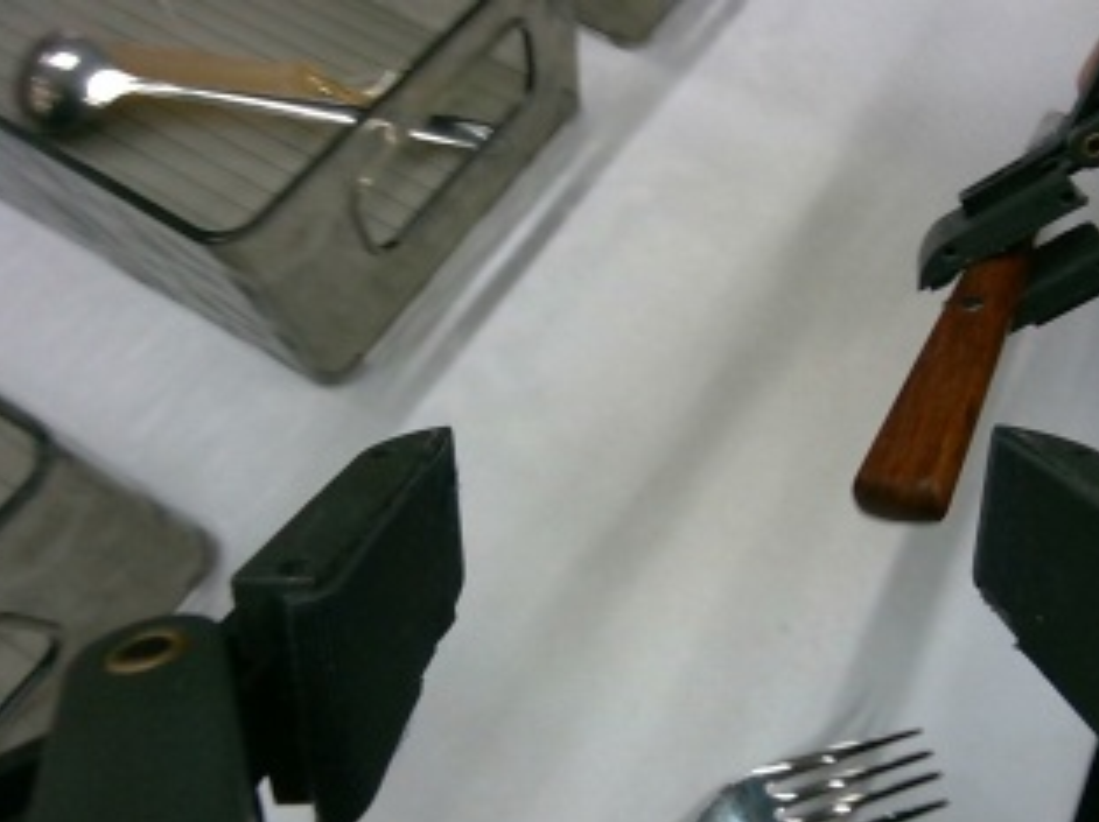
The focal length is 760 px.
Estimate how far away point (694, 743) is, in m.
0.203
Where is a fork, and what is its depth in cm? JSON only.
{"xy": [799, 795], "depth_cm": 19.9}
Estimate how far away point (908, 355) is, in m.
0.256
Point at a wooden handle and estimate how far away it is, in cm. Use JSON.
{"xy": [915, 456], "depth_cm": 13.2}
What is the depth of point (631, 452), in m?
0.237
